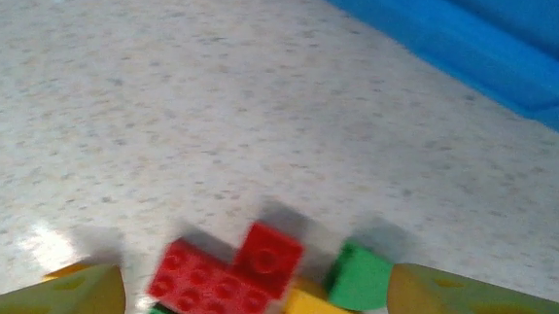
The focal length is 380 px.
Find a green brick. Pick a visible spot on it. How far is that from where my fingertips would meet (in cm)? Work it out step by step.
Where the fingertips would meet: pixel (255, 284), depth ≈ 9.3 cm
Green brick: pixel (359, 275), depth ≈ 18.9 cm
Ahead = object depth - fingertip depth = 18.9 - 9.3 = 9.6 cm
Right of the fingertips ≈ 5.3 cm
Down from the fingertips ≈ 3.2 cm
Straight-line distance = √(ahead² + right² + down²) = √(9.6² + 5.3² + 3.2²) = 11.4 cm
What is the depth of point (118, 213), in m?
0.234
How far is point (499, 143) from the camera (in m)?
0.220
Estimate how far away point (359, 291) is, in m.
0.189
